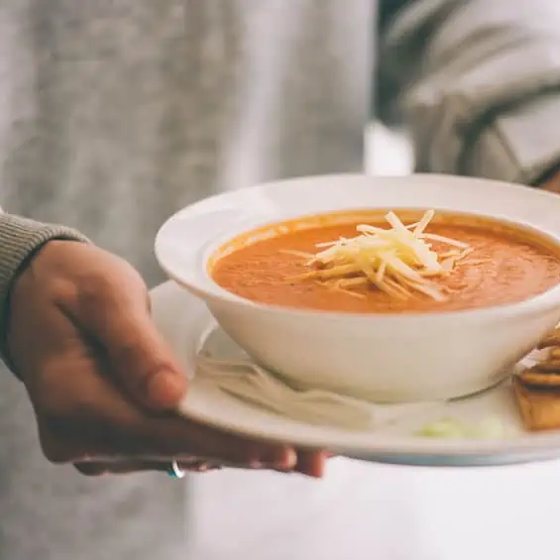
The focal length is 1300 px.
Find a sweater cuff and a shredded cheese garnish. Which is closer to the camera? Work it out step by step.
Sweater cuff: at (541, 138), depth ~ 73.2 cm
Shredded cheese garnish: at (388, 260), depth ~ 53.9 cm
Comparison: 53.9 < 73.2
Closer to the camera: shredded cheese garnish
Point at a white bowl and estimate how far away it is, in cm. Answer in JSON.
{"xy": [389, 337], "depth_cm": 49.5}
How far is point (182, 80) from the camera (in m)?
0.804
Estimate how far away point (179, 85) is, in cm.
80.4
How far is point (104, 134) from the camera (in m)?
0.781
